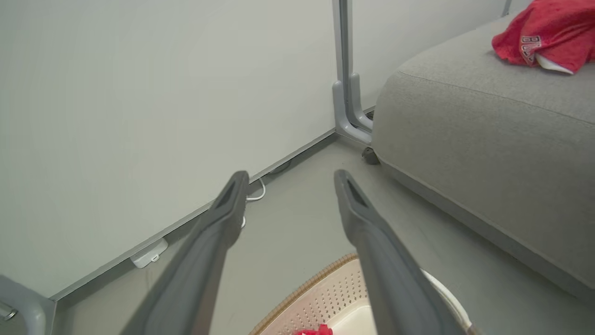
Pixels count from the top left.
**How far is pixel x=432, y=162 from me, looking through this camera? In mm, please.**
approximately 458 mm

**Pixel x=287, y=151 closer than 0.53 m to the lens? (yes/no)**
no

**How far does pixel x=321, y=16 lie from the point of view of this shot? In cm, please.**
approximately 60.3 cm

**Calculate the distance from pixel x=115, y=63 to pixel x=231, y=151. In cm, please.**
approximately 31.1 cm

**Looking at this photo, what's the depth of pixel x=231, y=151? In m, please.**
approximately 0.624 m

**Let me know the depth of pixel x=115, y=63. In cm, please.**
approximately 40.2 cm

